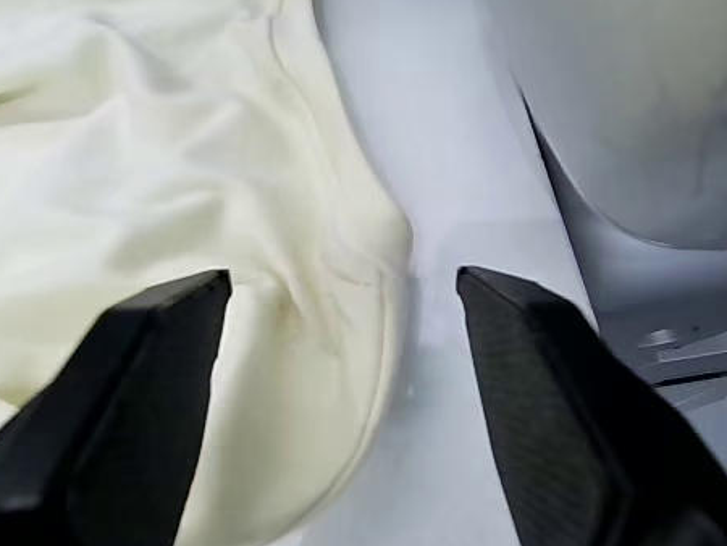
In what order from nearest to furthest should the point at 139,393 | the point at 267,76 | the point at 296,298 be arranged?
the point at 139,393
the point at 296,298
the point at 267,76

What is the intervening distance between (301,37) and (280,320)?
11.2 centimetres

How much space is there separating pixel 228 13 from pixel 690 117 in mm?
177

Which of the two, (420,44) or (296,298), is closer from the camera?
(296,298)

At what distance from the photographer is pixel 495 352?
0.08 meters

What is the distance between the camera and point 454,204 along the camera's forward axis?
6.45 inches

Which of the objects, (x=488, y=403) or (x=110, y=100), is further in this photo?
(x=110, y=100)

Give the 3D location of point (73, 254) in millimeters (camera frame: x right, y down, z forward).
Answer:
(-86, -6, 149)

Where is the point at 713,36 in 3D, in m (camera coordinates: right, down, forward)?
(0.050, -0.034, 0.069)

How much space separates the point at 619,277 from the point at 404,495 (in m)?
0.09

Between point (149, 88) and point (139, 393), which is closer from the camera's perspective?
point (139, 393)

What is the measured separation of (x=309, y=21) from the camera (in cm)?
18.5

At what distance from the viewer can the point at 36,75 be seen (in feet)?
0.63

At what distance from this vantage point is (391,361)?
0.13 metres

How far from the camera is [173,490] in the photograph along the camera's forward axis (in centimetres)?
7.5

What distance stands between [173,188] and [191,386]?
0.09m

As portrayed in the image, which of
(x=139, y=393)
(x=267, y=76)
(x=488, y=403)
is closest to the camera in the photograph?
(x=139, y=393)

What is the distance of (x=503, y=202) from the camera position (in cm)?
16.0

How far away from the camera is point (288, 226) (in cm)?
14.7

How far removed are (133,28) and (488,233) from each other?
6.46 inches

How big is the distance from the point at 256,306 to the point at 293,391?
0.03 metres

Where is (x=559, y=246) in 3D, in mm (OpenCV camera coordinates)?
(61, -8, 149)

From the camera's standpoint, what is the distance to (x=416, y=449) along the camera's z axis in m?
0.13
